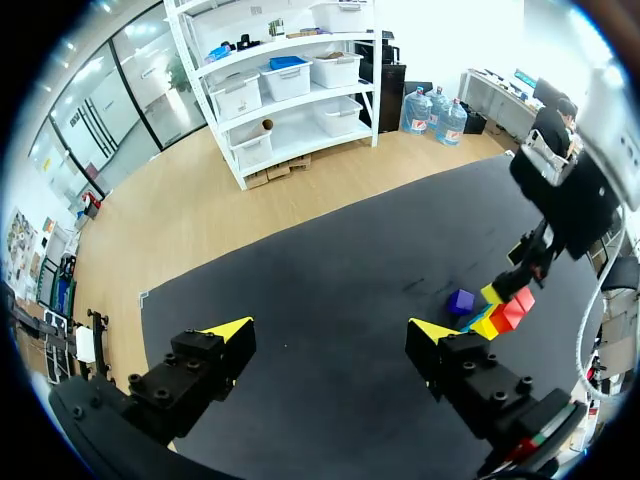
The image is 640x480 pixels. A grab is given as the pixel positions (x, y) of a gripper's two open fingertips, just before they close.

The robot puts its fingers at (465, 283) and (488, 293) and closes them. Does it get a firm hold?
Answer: No

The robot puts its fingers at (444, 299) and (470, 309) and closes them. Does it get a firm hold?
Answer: Yes

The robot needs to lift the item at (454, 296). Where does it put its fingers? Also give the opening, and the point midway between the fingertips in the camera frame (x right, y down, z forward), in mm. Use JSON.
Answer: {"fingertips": [[436, 312], [477, 297]], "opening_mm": 87, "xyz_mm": [205, 96, 281]}

